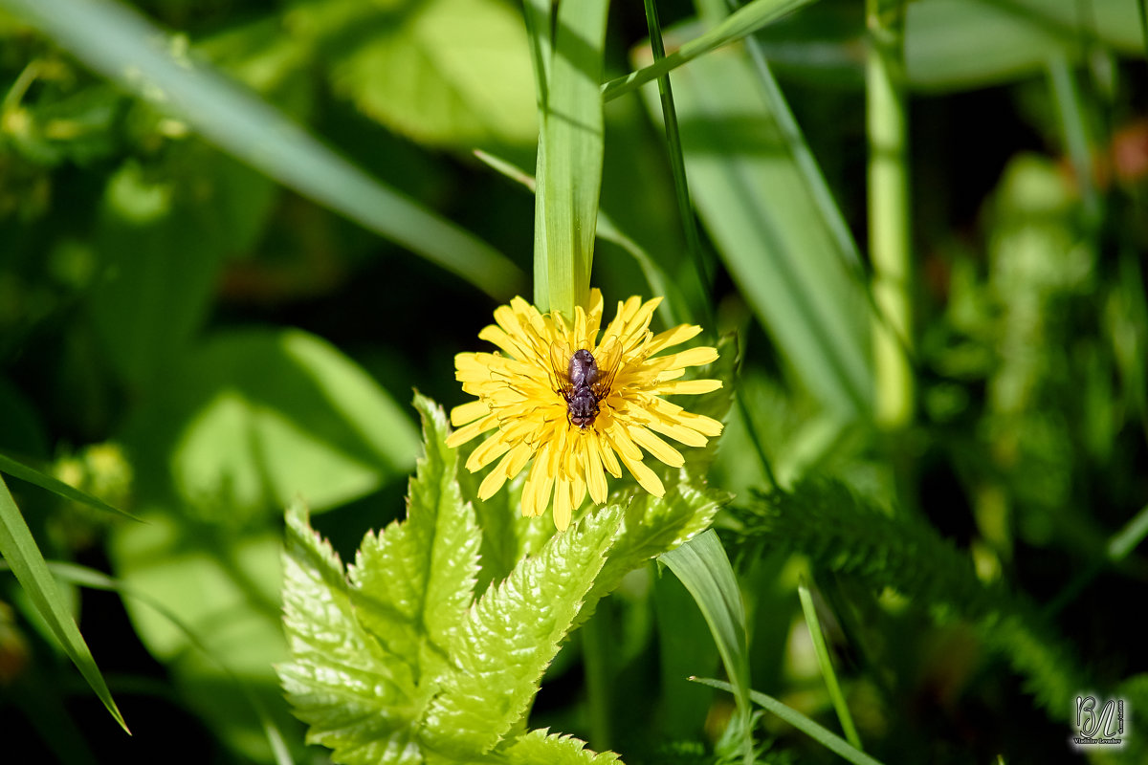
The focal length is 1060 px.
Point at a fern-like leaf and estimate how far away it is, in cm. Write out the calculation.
Location: (912, 575)
Endpoints: (763, 495), (1084, 674)
Size in the image = √((1084 - 763)² + (674 - 495)²) = 368 px
Physical size ≈ 4.9 cm
Depth = focal length × physical size / size in the image = 1060 × 4.9 / 368 = 14.1 cm
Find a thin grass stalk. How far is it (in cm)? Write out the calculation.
Location: (827, 666)
Endpoints: (802, 579), (856, 747)
Size in the image = √((856 - 802)² + (747 - 579)²) = 176 px
Physical size ≈ 2.0 cm
Depth = focal length × physical size / size in the image = 1060 × 2.0 / 176 = 12.0 cm
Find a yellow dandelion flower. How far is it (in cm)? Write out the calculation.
Location: (578, 403)
Endpoints: (452, 424), (717, 380)
Size in the image = √((717 - 452)² + (424 - 380)²) = 269 px
Physical size ≈ 3.0 cm
Depth = focal length × physical size / size in the image = 1060 × 3.0 / 269 = 11.8 cm
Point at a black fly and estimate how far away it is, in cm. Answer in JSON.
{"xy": [584, 385], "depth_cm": 11.8}
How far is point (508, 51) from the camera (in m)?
0.20
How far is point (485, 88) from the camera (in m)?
0.19
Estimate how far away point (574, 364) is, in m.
0.12
